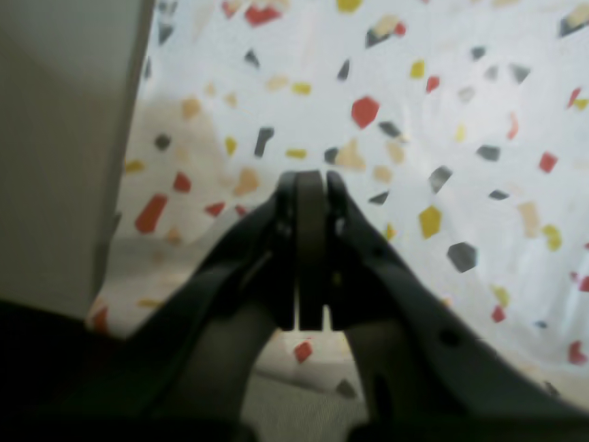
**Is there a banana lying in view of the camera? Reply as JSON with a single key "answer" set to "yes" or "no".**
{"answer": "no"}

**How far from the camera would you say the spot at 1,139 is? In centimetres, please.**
about 19.4 centimeters

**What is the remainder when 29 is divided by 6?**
The remainder is 5.

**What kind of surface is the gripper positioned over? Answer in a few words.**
White speckled, terrazzo-patterned surface

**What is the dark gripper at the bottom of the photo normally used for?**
It is used for grasping and holding objects.

